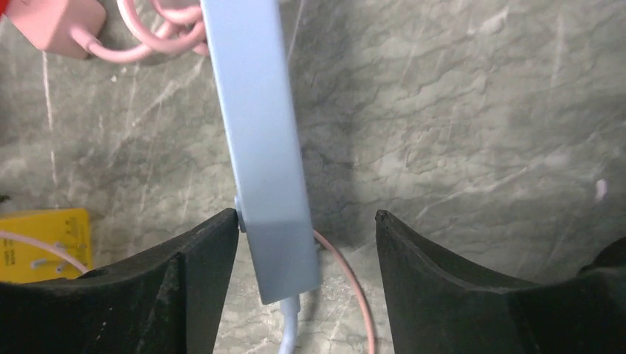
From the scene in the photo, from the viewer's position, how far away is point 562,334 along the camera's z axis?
39 mm

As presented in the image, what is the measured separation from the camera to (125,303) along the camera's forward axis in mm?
62

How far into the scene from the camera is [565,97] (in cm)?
13.4

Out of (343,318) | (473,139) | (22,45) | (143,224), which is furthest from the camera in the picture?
(22,45)

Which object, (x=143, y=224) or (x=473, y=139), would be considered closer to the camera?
(x=473, y=139)

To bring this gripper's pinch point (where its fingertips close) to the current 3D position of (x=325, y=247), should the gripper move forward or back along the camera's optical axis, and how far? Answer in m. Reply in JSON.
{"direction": "forward", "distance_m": 0.024}

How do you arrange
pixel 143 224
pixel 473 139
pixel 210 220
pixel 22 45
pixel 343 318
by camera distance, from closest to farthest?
pixel 210 220, pixel 473 139, pixel 343 318, pixel 143 224, pixel 22 45

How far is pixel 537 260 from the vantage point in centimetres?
14.0

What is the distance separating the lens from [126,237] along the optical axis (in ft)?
0.724

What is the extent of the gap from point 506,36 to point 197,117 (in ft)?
0.555

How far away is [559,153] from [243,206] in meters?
0.135

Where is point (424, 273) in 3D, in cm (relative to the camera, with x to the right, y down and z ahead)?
(2.6, 2.5, 8.0)

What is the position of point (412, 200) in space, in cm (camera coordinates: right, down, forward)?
(4.6, 1.2, 15.7)

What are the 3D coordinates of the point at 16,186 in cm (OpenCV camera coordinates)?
(-24.6, 0.9, 25.8)

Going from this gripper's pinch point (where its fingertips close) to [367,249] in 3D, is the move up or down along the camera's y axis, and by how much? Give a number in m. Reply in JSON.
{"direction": "down", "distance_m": 0.020}

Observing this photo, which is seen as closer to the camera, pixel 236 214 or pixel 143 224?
pixel 236 214

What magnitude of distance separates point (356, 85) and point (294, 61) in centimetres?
3.7

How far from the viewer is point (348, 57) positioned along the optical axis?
0.538 ft

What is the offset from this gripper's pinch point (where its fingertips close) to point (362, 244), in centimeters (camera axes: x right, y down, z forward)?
(2.8, 1.7, 1.7)

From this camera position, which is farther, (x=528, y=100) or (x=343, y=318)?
(x=343, y=318)

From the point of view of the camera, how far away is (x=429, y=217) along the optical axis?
155 mm

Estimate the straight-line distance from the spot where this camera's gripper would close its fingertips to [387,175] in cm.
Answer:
4.6

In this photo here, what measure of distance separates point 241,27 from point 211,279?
9.3 centimetres

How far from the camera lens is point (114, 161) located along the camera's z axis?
0.221 m

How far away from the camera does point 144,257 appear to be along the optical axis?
8.6 centimetres

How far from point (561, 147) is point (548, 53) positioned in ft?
0.134

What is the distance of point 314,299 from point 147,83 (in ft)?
0.566
